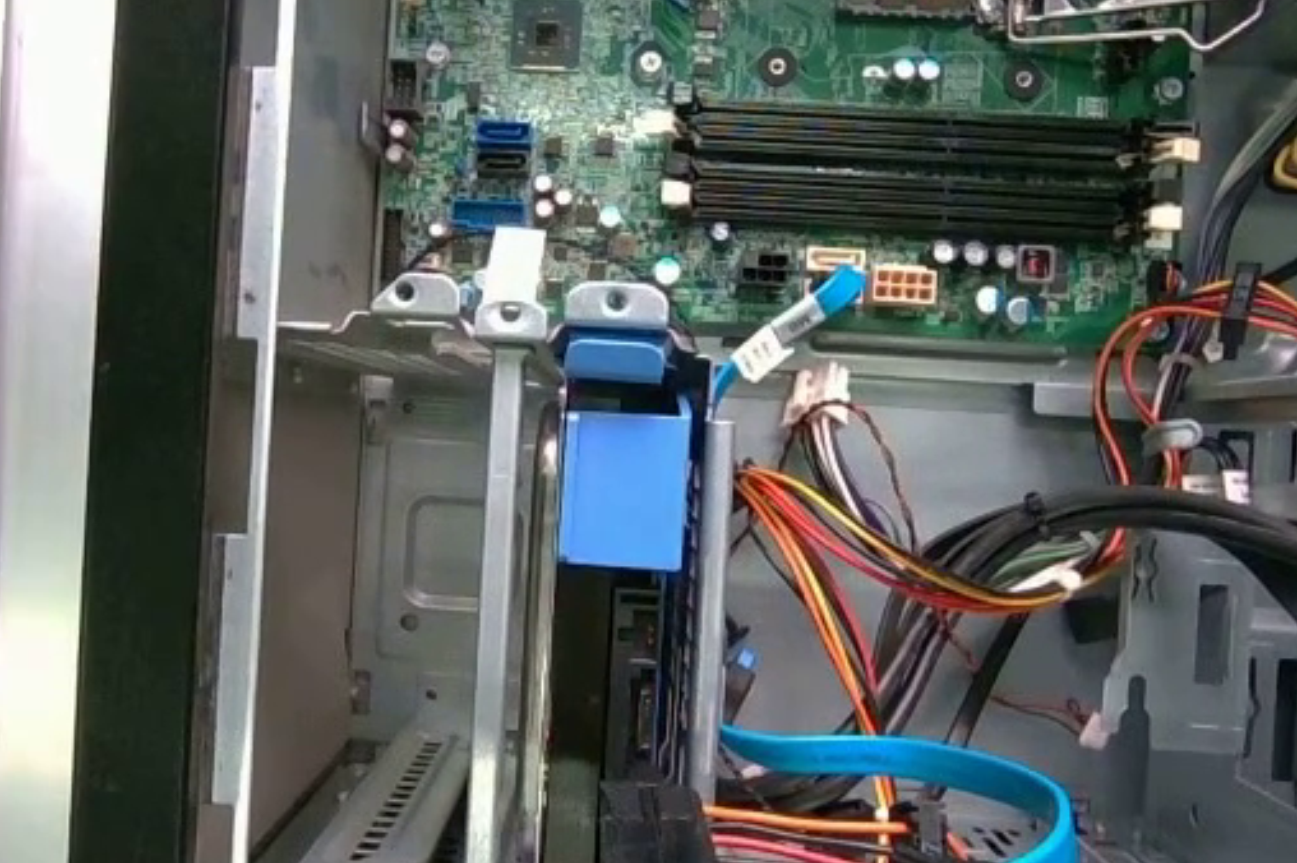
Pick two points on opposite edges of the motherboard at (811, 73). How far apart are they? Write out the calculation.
Real span ≈ 24.3 cm
Opposite edges: (390, 66), (1191, 81)
Span in the image = √((1191 - 390)² + (81 - 66)²) = 801 px
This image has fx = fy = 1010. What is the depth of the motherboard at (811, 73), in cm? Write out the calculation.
Distance from the camera = focal length · real span / span in the image = 1010 · 24.3 / 801 = 30.6 cm
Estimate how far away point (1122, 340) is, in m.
0.292
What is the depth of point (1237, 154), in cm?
30.9
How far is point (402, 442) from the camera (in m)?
0.327
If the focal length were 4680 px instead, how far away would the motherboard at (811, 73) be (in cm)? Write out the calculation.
Distance from the camera = focal length · real span / span in the image = 4680 · 24.3 / 801 = 142.0 cm
